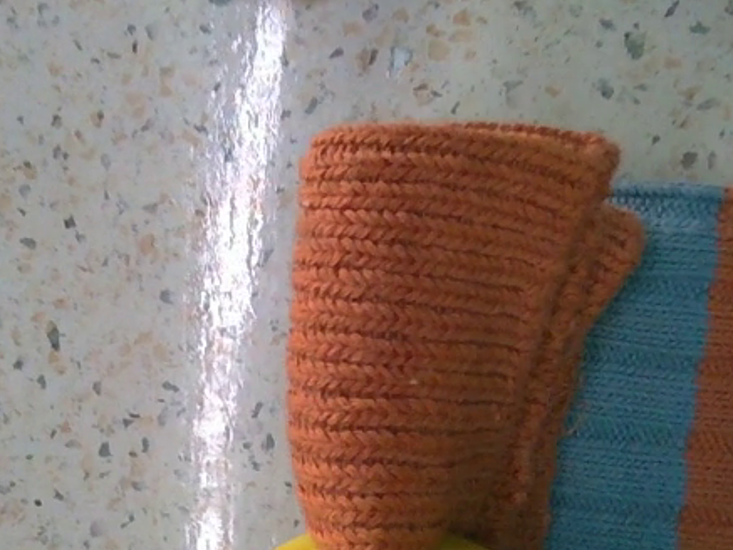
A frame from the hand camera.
What's the z-distance of the spot at pixel x=334, y=493 from the camera?
Answer: about 73 mm
Please give distance of the spot at pixel x=405, y=525 from the spot at pixel x=586, y=508.
Answer: about 37 mm
What's the camera's distance to the spot at pixel x=129, y=19?
Answer: about 130 mm
distance from camera to the spot at pixel x=586, y=508?
Answer: about 96 mm
Length of the straight line joining the spot at pixel x=129, y=19 and the spot at pixel x=334, y=493?
Answer: about 102 mm
